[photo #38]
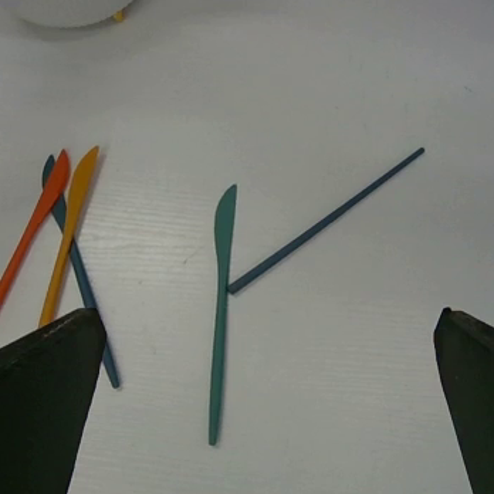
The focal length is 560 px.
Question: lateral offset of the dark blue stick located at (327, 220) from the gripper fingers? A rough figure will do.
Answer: right: 45 mm

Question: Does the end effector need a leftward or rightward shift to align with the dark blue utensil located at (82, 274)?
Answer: left

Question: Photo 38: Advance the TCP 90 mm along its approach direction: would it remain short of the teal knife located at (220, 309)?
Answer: yes

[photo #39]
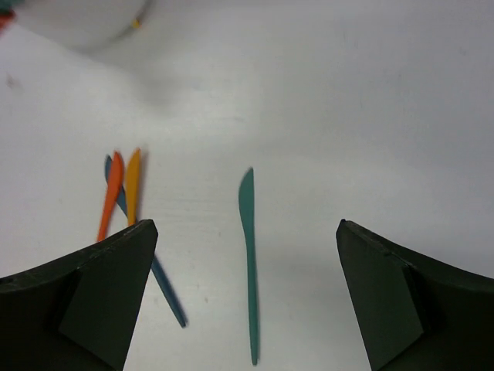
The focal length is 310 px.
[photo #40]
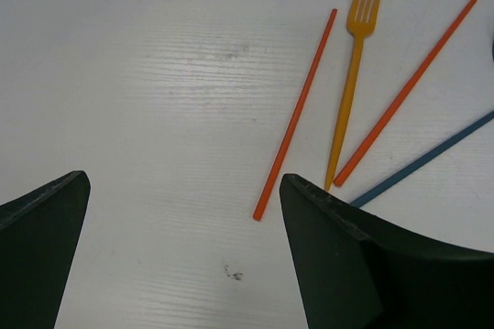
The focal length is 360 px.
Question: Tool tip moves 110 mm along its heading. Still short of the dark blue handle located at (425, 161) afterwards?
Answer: no

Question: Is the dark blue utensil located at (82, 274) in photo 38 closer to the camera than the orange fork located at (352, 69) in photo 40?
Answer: no

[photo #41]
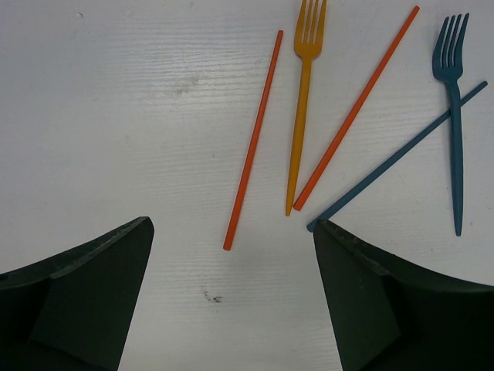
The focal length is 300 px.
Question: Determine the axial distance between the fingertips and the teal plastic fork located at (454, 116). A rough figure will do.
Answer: about 120 mm

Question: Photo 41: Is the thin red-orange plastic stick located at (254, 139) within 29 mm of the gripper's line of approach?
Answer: no

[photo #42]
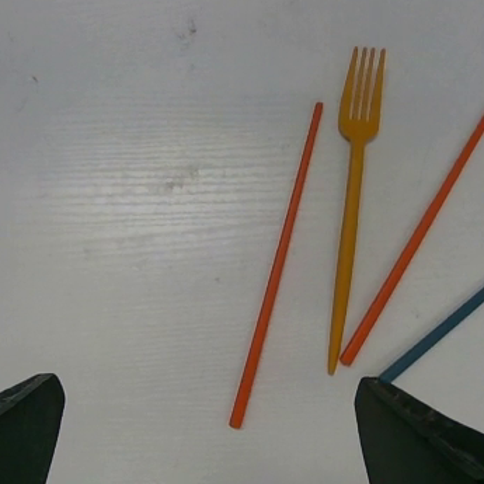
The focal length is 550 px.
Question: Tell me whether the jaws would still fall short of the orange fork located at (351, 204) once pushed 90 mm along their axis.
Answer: yes

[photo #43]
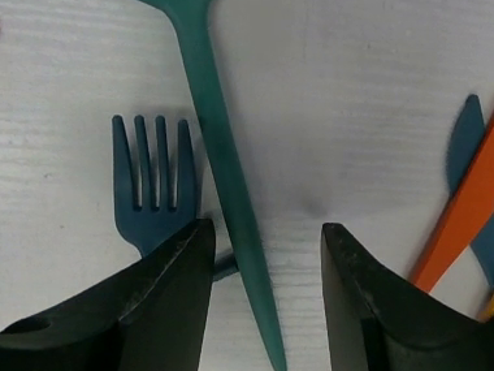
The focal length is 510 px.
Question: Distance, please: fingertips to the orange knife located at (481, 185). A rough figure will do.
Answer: about 66 mm

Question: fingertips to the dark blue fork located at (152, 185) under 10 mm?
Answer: no

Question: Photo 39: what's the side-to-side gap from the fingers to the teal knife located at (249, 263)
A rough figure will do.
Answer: right: 4 mm

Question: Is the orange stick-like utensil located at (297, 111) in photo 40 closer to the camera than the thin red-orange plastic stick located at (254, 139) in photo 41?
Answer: no

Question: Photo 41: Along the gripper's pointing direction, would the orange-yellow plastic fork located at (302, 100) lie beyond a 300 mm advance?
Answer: no

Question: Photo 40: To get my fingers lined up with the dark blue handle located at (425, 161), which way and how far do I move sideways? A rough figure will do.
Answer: right: 184 mm

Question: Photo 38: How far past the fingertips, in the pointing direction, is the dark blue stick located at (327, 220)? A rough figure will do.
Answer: about 206 mm

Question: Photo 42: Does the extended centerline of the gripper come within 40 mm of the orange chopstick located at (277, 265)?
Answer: no

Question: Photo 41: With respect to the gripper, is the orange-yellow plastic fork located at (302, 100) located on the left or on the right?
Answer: right

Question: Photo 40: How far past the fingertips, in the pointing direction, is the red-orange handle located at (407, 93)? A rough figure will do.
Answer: about 128 mm

